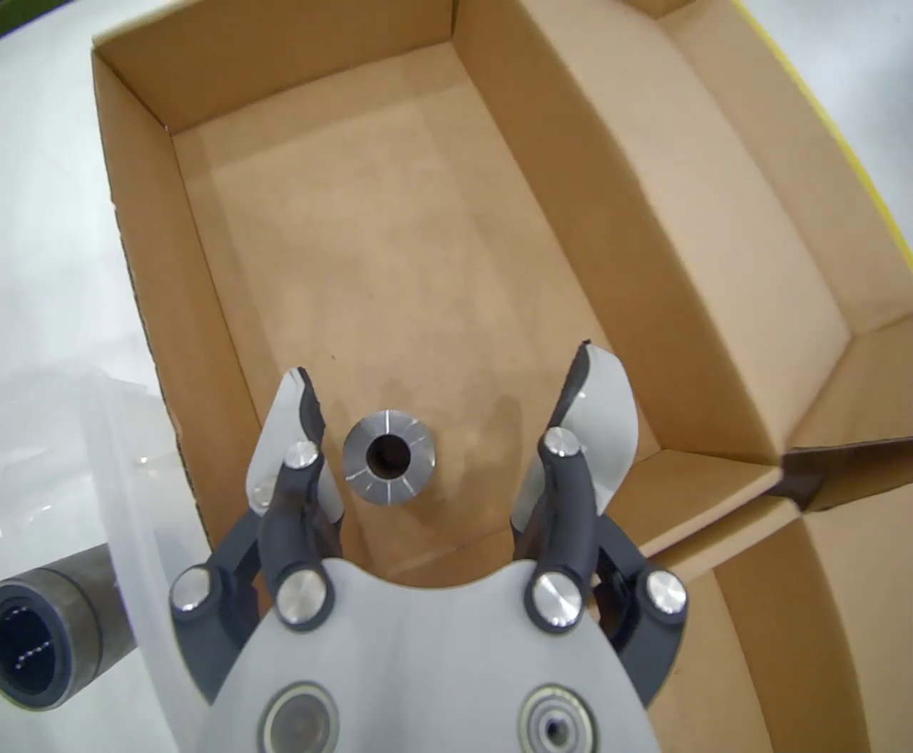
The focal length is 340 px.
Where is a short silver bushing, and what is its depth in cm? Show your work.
Position in the image: (388, 451)
Opposite edges: (380, 410), (396, 504)
Size in the image = √((396 - 380)² + (504 - 410)²) = 95 px
Real size ≈ 3.7 cm
Depth = focal length · real size / size in the image = 340 · 3.7 / 95 = 13.2 cm
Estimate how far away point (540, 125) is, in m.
0.180
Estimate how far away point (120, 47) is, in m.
0.155
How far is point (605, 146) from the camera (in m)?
0.147
